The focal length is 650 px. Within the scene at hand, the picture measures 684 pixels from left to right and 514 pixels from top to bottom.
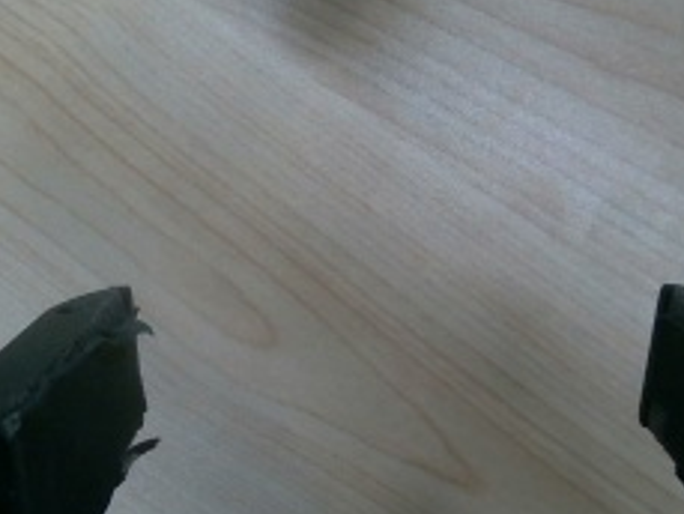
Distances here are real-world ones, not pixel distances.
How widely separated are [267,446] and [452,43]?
3.41 inches

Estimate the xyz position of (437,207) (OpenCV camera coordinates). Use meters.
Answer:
(0.019, -0.009, 0.127)

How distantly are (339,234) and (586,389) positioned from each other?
57 millimetres

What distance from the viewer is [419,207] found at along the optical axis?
12.7cm

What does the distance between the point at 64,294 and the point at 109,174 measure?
1.01 inches

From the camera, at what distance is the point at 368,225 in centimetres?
12.7

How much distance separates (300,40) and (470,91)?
34 mm

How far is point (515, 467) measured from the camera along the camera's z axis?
4.99 inches

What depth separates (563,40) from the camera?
12.6 cm

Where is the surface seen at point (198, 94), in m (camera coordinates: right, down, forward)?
(-0.028, -0.032, 0.128)

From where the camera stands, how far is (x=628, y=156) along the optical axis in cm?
12.6

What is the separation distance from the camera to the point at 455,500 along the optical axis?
0.13 m

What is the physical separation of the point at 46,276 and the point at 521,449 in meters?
0.10

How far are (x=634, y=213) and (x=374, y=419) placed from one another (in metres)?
0.06

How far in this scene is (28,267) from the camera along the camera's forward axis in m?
0.13

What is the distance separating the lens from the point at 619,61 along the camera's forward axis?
126 mm

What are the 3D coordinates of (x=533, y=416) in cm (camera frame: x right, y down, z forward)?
(3.8, 3.2, 12.7)

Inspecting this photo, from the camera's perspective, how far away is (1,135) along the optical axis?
0.424ft
